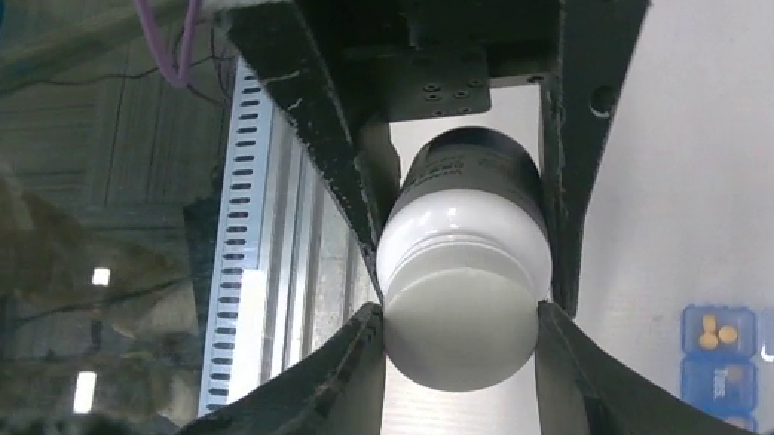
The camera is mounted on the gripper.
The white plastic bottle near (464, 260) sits 0.021 meters from the gripper's fingertips.
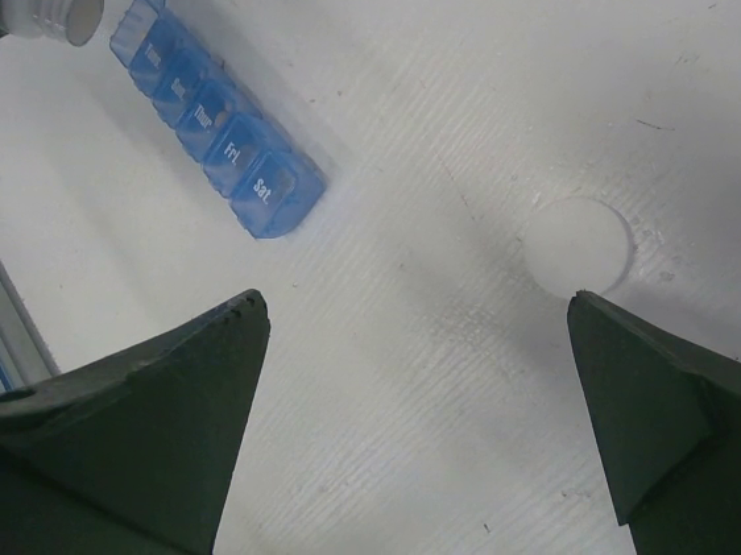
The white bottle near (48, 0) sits 0.248 meters from the gripper's fingertips.
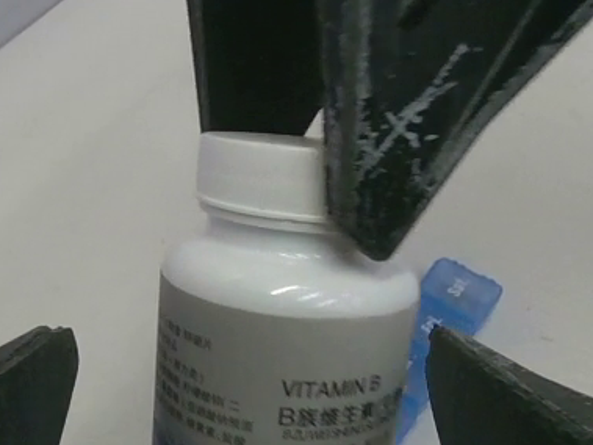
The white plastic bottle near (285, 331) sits 0.051 meters from the gripper's fingertips.
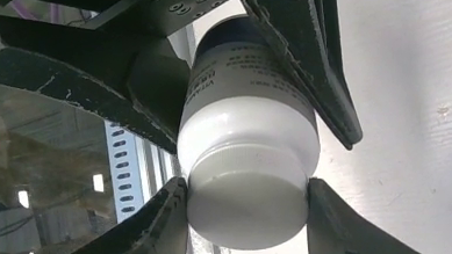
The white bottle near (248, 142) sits 0.019 meters from the gripper's fingertips.
